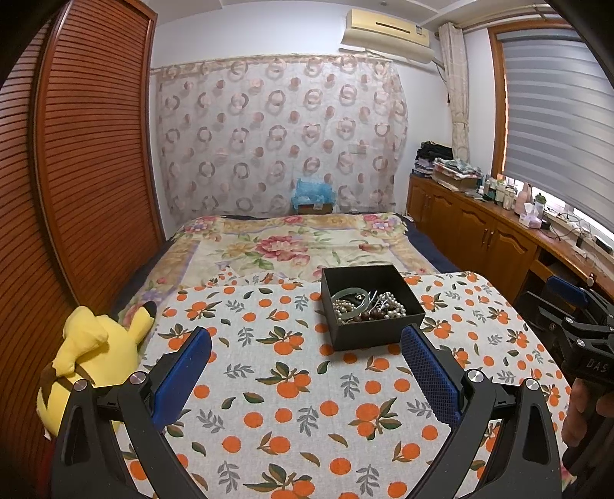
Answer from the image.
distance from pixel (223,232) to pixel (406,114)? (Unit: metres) 1.95 meters
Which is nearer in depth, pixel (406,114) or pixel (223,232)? pixel (223,232)
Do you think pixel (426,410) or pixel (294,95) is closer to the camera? pixel (426,410)
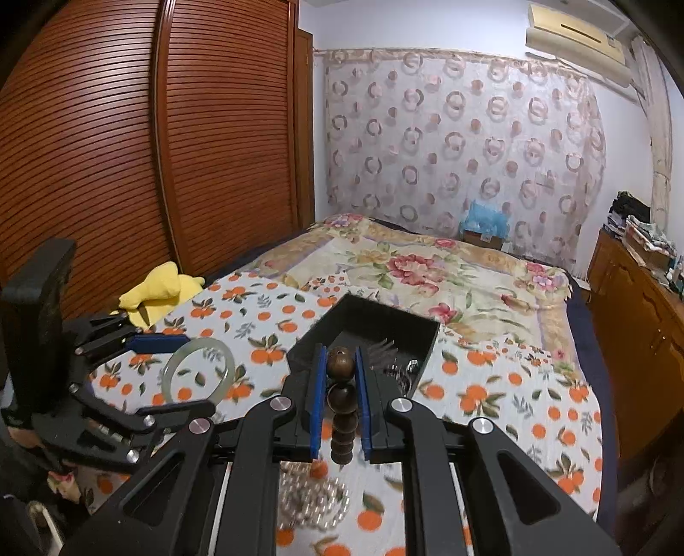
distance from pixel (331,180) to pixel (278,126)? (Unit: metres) 1.20 meters
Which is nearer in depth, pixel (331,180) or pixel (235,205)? pixel (235,205)
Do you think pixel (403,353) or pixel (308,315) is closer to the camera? pixel (403,353)
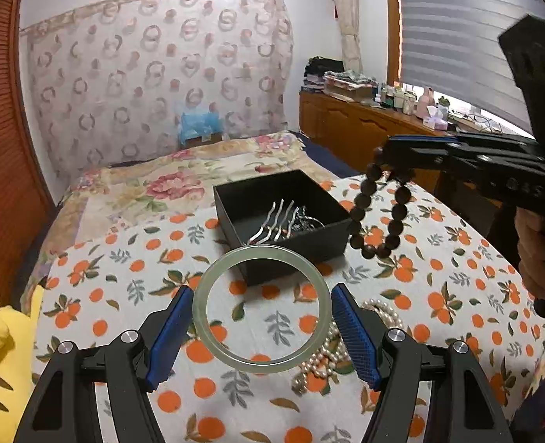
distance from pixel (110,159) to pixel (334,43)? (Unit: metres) 2.37 meters
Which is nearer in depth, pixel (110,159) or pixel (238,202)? pixel (238,202)
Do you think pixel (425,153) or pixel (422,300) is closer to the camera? pixel (425,153)
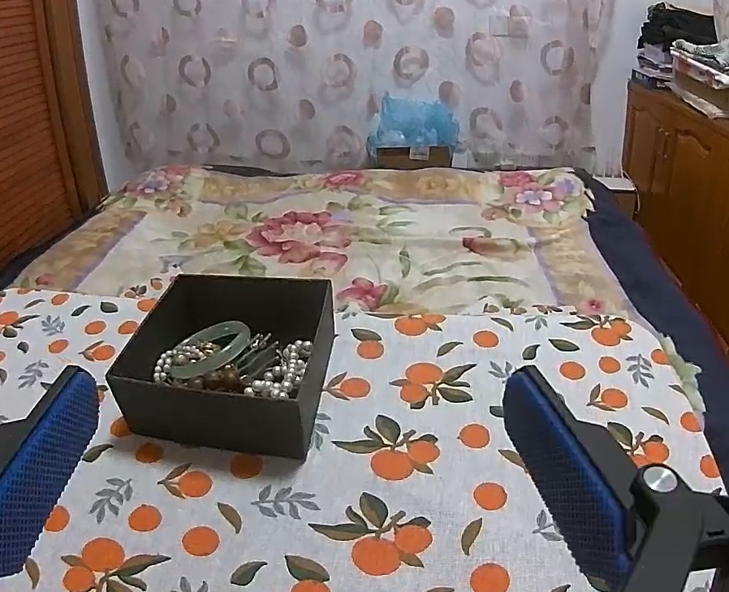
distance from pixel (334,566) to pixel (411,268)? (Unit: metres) 0.84 meters
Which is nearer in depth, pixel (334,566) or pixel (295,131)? pixel (334,566)
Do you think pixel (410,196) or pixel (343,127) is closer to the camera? pixel (410,196)
